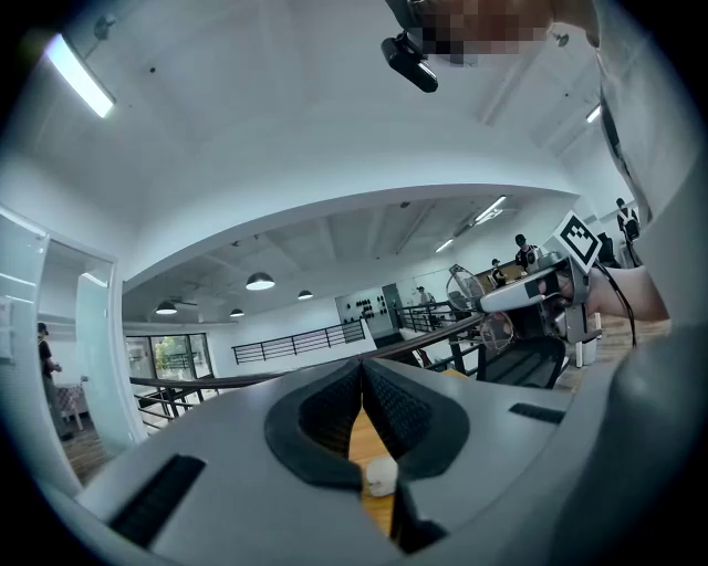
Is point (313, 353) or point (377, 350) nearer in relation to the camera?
point (377, 350)

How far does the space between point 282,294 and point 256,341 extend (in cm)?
244.0

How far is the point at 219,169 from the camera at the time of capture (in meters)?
1.339

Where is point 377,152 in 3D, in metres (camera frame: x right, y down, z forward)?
(0.213, -1.273, 1.396)

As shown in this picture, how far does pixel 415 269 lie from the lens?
767.1 centimetres

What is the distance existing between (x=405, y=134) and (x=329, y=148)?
875 millimetres

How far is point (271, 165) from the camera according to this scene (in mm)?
1348

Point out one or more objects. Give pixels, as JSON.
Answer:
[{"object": "glasses", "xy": [475, 291]}]

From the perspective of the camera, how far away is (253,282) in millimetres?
2757

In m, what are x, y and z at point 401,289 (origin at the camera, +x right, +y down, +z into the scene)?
(2.045, 0.357, 7.444)

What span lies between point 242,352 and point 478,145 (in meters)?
9.755

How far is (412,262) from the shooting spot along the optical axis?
772.8cm

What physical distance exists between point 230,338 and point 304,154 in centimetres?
823.5

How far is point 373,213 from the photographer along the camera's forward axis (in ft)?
14.266

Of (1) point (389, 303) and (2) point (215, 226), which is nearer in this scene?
(2) point (215, 226)

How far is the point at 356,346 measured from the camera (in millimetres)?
6742

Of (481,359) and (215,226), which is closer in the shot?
(481,359)

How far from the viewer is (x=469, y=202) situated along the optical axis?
4523 millimetres
